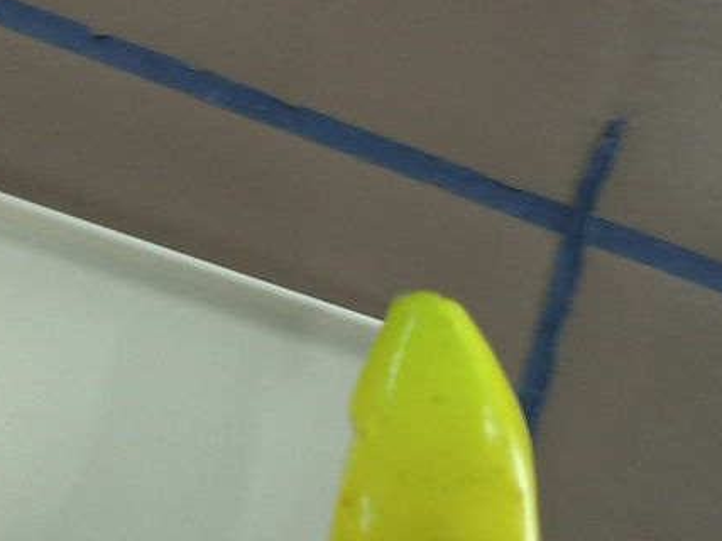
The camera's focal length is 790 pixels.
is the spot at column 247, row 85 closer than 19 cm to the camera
No.
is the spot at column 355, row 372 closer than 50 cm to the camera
Yes.
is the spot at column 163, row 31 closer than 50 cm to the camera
Yes.
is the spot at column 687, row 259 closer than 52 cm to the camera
Yes.
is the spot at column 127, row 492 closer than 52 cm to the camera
Yes.
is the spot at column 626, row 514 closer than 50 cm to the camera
Yes.
